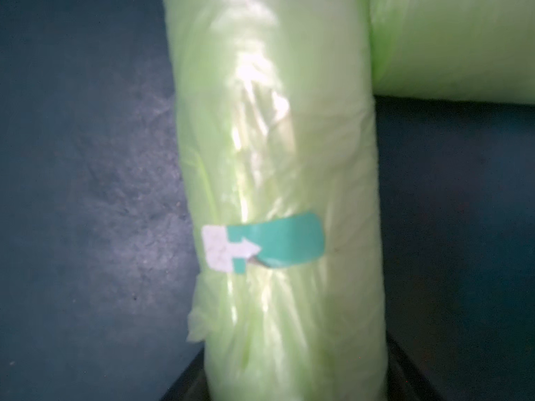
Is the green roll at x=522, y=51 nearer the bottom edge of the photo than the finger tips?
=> no
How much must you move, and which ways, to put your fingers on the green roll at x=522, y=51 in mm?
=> right by 59 mm, up by 95 mm, forward by 16 mm
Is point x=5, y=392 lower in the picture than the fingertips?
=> yes
